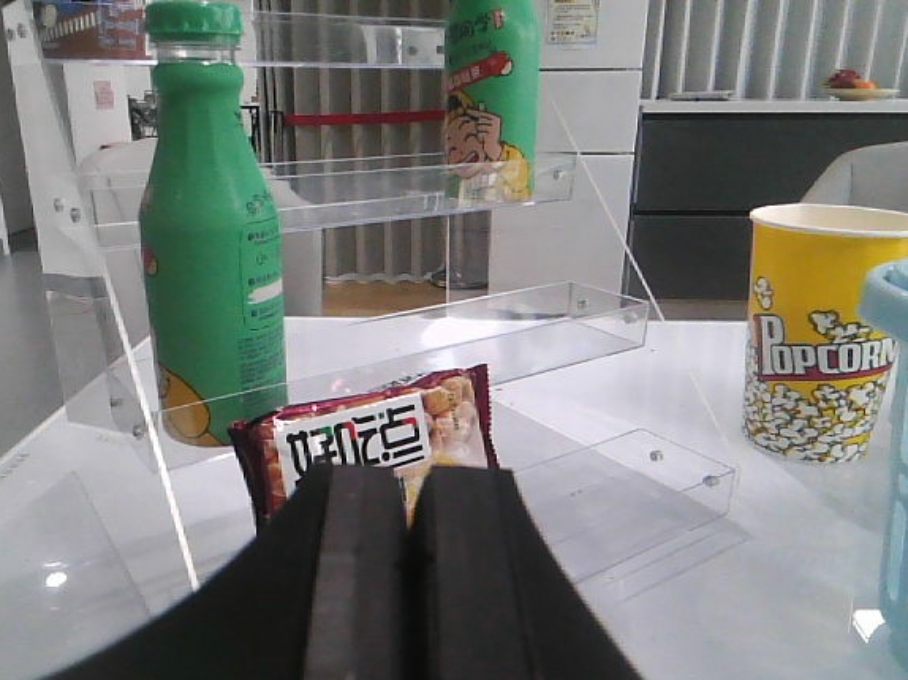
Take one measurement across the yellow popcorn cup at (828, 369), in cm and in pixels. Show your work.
Physical size ~ 19.2 cm
Opposite edges: (825, 463), (834, 207)
Size in the image = sqrt((834 - 825)**2 + (463 - 207)**2) = 256 px
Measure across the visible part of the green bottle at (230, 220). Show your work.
Physical size ~ 6.4 cm
Opposite edges: (140, 224), (281, 219)
Size in the image = sqrt((281 - 140)**2 + (224 - 219)**2) = 141 px
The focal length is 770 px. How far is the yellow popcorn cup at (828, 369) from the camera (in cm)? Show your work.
Depth = focal length * physical size / size in the image = 770 * 19.2 / 256 = 57.8 cm
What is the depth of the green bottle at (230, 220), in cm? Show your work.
Depth = focal length * physical size / size in the image = 770 * 6.4 / 141 = 35.0 cm
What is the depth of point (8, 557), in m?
0.470
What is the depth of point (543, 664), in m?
0.073
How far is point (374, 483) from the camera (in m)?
0.109
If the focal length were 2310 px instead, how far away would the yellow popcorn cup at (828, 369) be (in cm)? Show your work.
Depth = focal length * physical size / size in the image = 2310 * 19.2 / 256 = 173.2 cm
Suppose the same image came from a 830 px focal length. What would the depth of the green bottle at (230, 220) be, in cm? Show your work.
Depth = focal length * physical size / size in the image = 830 * 6.4 / 141 = 37.7 cm
